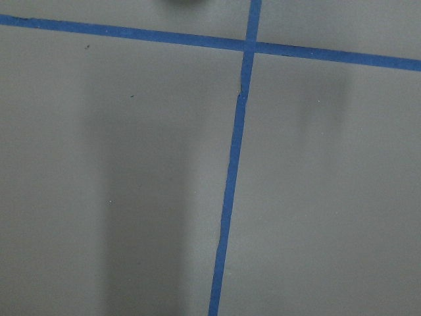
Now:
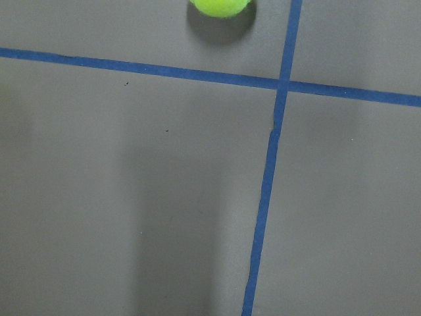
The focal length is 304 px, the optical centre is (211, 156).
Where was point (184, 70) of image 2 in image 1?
[147, 31]
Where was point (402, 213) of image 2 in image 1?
[366, 173]
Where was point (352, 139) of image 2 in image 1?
[319, 101]
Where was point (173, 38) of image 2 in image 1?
out of view
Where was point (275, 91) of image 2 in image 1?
[241, 52]
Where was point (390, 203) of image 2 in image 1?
[355, 163]
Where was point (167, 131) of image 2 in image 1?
[132, 96]
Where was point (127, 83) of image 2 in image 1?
[88, 46]
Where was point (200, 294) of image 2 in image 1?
[172, 259]
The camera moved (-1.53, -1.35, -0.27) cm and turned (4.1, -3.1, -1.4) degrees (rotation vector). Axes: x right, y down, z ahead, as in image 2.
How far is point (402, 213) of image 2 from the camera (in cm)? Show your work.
Same point in image 1: (366, 173)
Lens distortion: small
Without the rotation = (366, 173) rotated by (-4.1, 3.1, 1.4) degrees = (388, 200)
Parallax in x = 388 − 402 = -14 px
Pixels from centre = 388 − 211 = 177 px
Depth = (focal length × move right − pixels from centre × move ahead) / parallax = (304 × (-1.53) − 177 × (-0.27)) / (-14) = (-465.12 − (-47.79)) / (-14) = -417.33 / (-14) = 29.8 cm
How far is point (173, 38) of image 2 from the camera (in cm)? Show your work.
Same point in image 1: out of view, so can't triangulate
Estimated depth ≈ 30.9 cm
